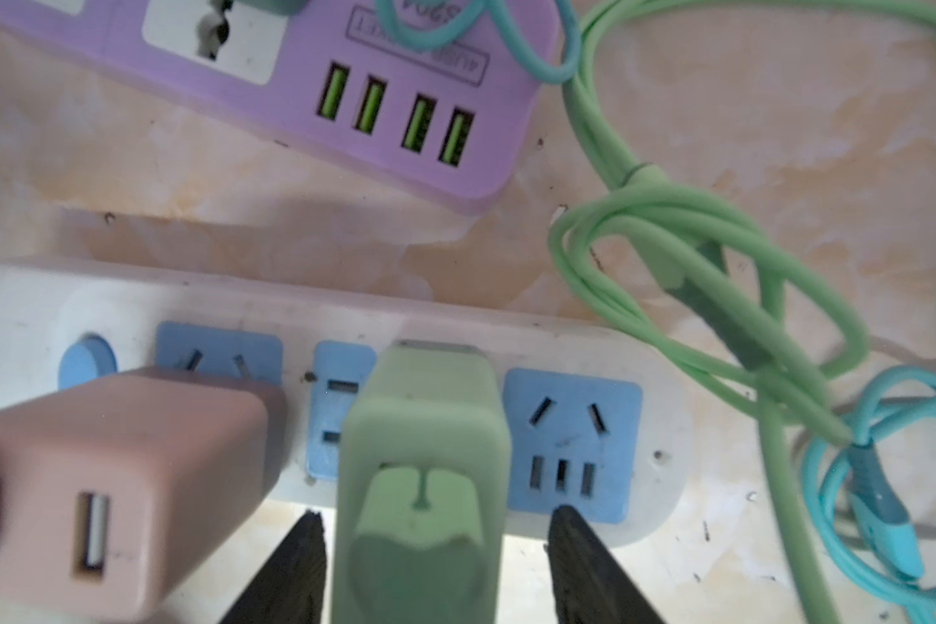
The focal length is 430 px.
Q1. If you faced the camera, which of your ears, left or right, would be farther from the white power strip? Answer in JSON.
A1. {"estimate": "left"}

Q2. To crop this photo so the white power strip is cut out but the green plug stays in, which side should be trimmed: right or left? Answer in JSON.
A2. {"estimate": "left"}

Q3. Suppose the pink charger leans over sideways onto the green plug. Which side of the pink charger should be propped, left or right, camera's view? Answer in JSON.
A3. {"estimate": "right"}

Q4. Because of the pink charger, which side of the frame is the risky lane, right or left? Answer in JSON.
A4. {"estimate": "left"}

